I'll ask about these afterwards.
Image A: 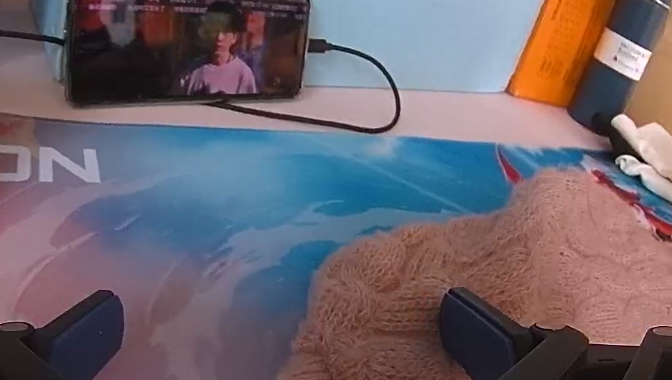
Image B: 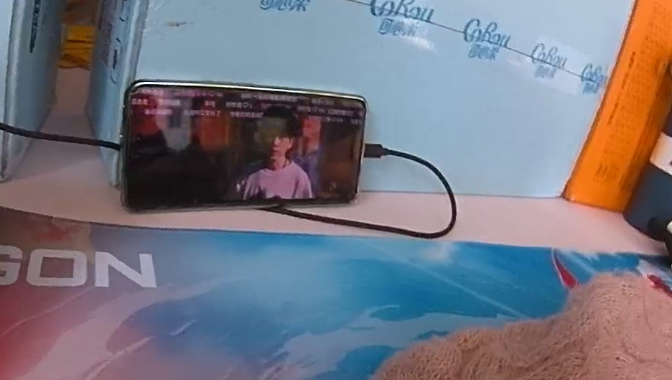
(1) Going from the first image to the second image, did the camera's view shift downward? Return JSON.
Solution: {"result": "no"}
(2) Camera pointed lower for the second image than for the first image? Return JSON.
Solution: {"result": "no"}
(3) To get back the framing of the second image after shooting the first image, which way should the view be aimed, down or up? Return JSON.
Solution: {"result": "up"}
